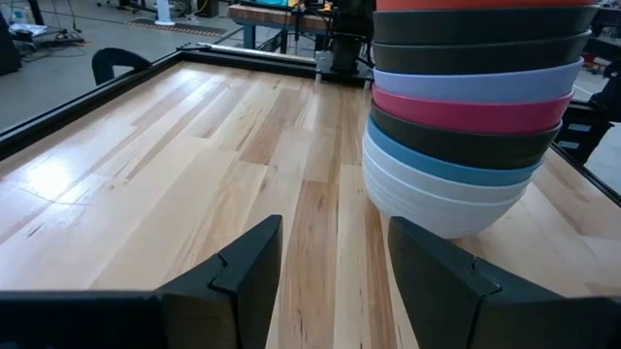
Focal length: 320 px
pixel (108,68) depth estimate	55 cm
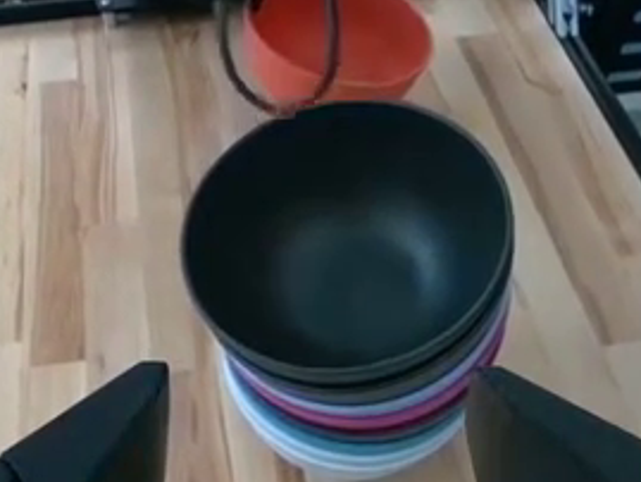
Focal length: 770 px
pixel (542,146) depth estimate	67 cm
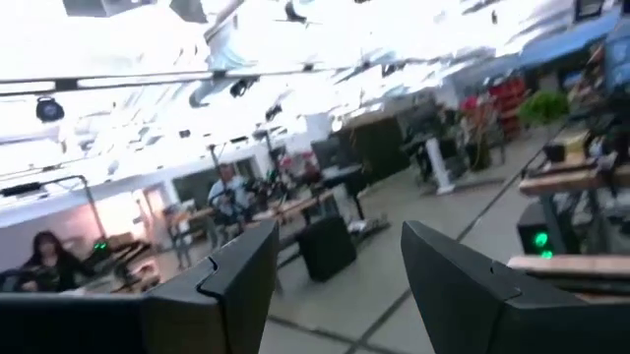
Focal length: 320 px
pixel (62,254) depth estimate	277 cm
